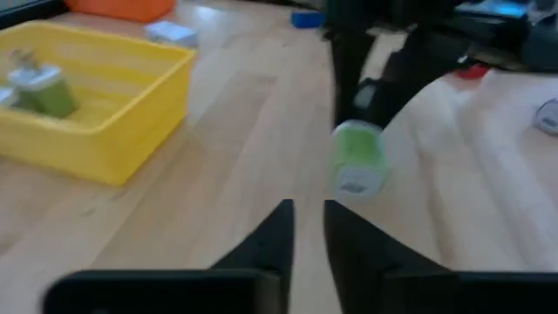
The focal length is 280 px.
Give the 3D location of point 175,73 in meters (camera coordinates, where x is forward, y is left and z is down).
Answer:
(0.195, 0.073, -0.060)

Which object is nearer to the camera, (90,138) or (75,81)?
(90,138)

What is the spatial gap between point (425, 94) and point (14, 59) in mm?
380

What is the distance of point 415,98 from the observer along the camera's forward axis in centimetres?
30.3

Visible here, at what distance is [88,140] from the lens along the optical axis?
0.495ft

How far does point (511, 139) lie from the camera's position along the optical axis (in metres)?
0.26

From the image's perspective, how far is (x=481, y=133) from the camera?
26.4 centimetres

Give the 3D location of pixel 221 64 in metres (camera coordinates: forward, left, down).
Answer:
(0.328, 0.070, -0.111)

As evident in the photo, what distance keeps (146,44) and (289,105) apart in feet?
0.43

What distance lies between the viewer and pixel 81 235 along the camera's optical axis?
0.16 metres

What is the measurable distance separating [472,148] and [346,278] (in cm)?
22.7

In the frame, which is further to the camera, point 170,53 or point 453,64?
point 170,53

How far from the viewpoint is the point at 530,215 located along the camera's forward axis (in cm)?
19.3

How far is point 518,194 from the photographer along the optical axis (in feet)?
0.68

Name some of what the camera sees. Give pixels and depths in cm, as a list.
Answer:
- green charger (358, 157): 15.1 cm

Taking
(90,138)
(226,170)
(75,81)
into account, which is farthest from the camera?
(75,81)

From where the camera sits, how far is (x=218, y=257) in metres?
0.15

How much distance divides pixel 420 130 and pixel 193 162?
0.662 feet
